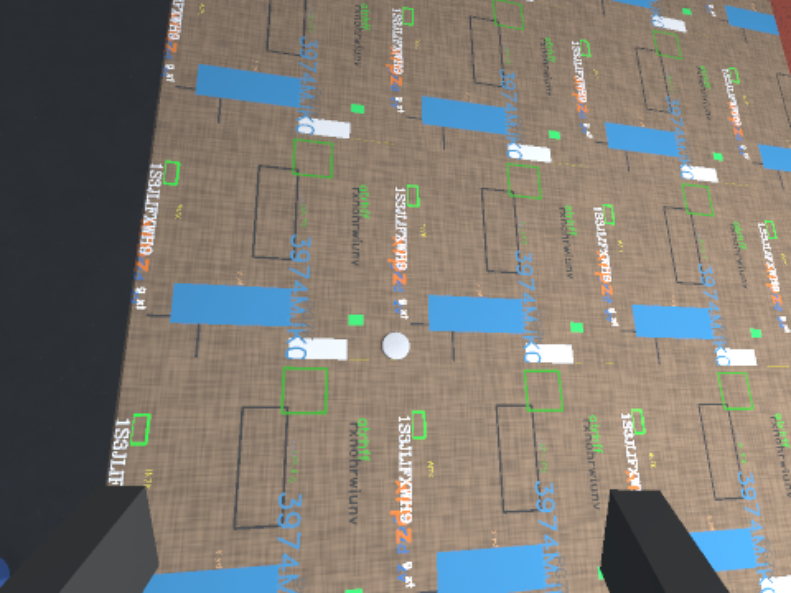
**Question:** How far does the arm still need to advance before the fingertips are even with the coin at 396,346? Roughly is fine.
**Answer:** Around 24 centimeters.

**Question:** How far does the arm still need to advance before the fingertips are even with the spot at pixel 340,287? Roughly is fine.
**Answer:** Around 25 centimeters.

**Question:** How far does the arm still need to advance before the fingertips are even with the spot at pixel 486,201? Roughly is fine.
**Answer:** Around 31 centimeters.

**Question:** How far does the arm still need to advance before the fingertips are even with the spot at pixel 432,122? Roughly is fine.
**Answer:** Around 34 centimeters.

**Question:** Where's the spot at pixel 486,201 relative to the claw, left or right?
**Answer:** Right.

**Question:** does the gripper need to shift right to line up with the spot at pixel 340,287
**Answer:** No.

